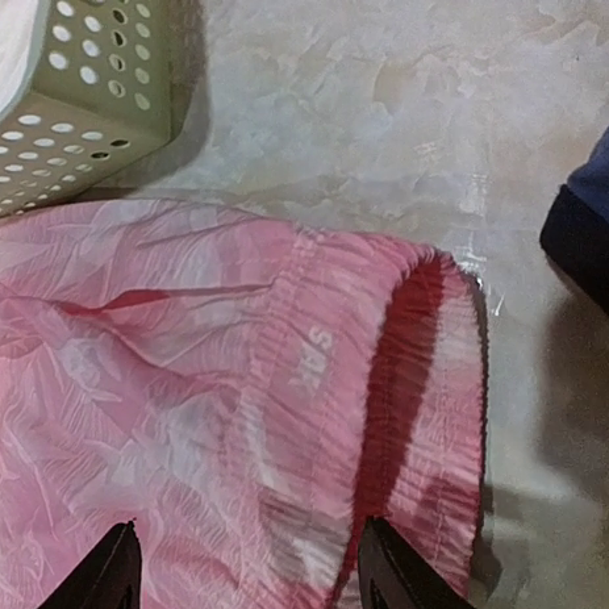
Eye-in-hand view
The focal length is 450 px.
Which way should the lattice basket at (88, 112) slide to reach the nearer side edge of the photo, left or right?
Left.

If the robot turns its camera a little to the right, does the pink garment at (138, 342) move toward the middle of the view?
No.

